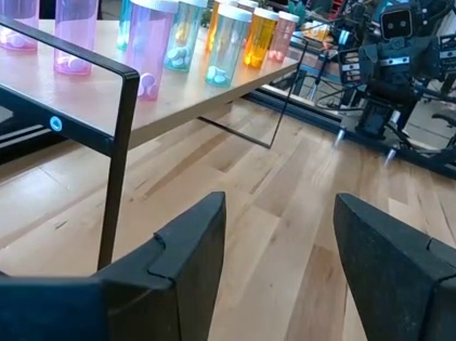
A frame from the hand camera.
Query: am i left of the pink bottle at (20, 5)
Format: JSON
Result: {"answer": false}
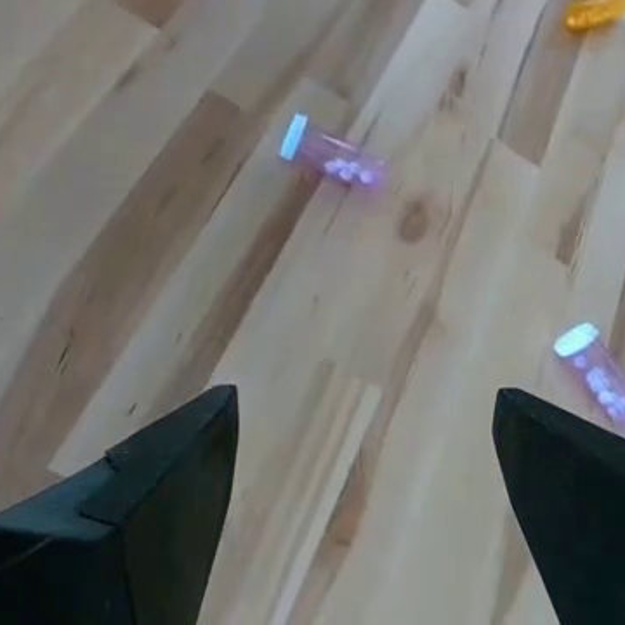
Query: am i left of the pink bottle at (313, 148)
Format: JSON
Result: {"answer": false}
